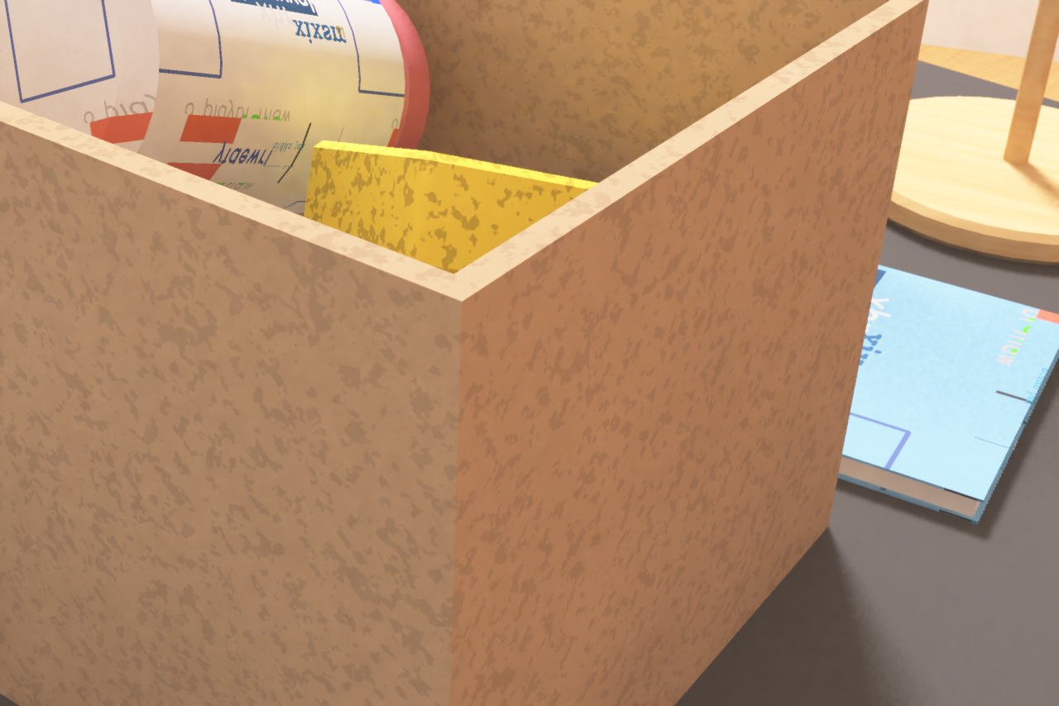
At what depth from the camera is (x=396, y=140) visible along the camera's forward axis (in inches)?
17.60

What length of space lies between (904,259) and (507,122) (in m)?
0.228

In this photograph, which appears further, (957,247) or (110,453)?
(957,247)

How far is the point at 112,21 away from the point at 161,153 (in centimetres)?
3.2

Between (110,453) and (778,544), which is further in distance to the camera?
(778,544)

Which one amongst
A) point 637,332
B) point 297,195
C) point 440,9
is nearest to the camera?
point 637,332

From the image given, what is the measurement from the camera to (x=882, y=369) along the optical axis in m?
0.542

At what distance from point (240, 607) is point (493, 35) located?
0.214 metres

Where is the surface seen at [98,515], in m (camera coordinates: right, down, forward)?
(-0.094, 0.036, 0.337)

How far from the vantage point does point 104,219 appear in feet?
0.957

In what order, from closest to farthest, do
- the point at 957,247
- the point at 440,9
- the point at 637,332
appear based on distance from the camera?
the point at 637,332
the point at 440,9
the point at 957,247

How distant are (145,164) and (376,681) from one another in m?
0.109

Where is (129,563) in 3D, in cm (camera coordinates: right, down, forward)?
(-8.8, 4.6, 33.8)

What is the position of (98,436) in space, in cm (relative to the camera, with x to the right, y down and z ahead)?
(-9.0, 1.8, 32.4)

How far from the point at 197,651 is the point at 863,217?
0.202 m

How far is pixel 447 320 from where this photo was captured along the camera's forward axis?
251mm

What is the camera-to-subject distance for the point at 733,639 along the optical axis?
0.434m

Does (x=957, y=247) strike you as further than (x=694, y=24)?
Yes

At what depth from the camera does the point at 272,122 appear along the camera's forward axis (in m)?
0.388

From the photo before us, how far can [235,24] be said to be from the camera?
1.221 ft

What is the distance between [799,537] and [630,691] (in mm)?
101

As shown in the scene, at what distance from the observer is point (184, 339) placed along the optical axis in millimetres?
293

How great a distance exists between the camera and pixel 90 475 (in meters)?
0.332
